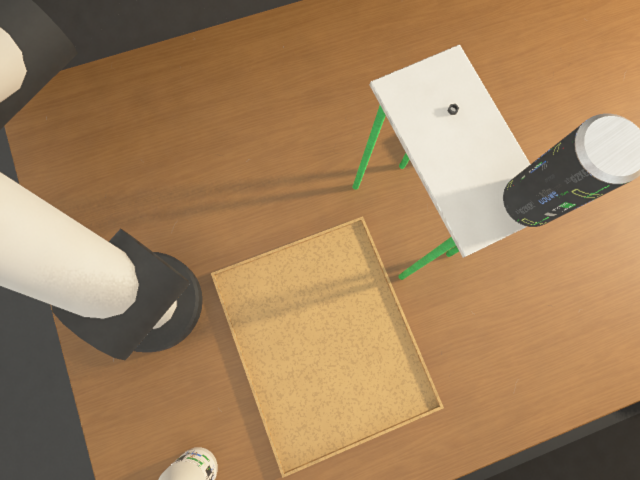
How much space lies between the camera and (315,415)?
0.695 metres

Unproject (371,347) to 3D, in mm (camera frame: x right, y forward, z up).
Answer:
(76, 718, -158)

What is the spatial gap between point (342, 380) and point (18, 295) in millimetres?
1342

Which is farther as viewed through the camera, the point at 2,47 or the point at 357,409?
the point at 357,409

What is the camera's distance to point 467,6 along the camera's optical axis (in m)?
0.854

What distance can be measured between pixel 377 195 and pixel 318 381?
297mm

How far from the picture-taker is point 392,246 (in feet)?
2.479

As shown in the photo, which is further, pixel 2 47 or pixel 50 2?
pixel 50 2

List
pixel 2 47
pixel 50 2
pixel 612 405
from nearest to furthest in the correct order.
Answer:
pixel 2 47, pixel 50 2, pixel 612 405

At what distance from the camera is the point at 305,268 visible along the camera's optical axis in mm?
739

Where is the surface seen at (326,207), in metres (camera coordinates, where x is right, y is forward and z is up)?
(0.010, 0.764, 0.051)

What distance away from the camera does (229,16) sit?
0.816 m

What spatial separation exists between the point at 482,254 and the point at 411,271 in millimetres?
157

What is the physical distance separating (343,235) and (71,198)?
1.382 ft

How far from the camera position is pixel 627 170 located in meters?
0.338

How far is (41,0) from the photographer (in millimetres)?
656

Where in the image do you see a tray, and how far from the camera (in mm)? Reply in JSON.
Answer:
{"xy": [324, 345], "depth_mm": 716}

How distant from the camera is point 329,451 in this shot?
0.685m
